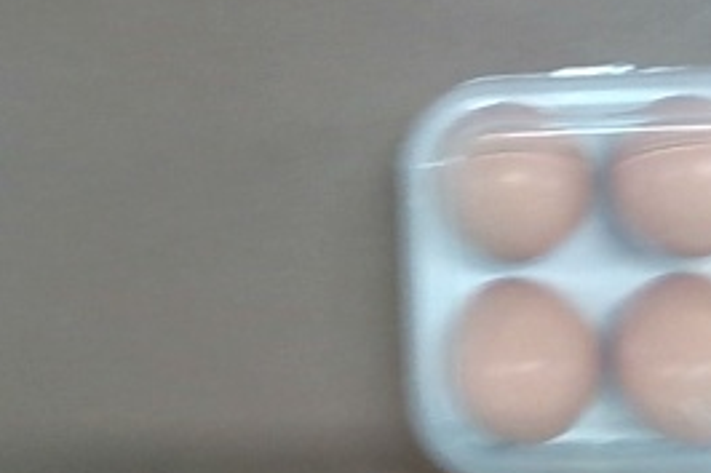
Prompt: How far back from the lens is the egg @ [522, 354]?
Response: Maybe 25 cm.

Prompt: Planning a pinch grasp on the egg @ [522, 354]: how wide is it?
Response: Roughly 4 cm.

